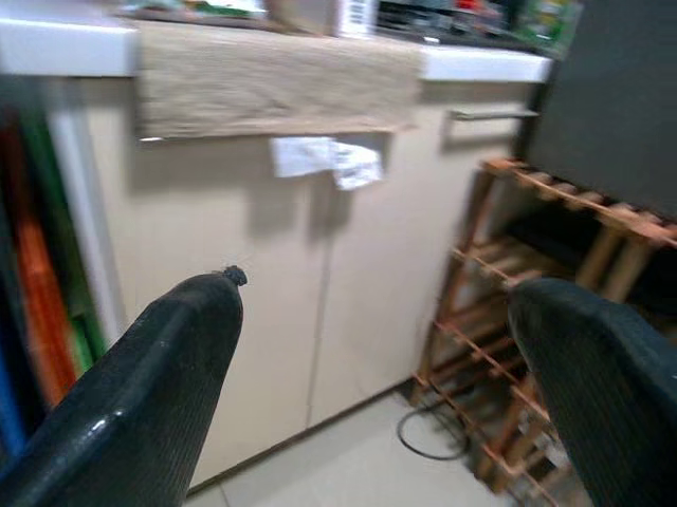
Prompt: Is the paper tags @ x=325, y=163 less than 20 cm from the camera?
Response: Nope

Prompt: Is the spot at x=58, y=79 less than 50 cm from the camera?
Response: Yep

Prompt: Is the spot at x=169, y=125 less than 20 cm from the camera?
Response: Nope

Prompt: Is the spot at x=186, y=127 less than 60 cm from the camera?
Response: Yep

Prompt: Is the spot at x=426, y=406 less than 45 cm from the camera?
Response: Nope

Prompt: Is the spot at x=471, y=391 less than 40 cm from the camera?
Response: Nope

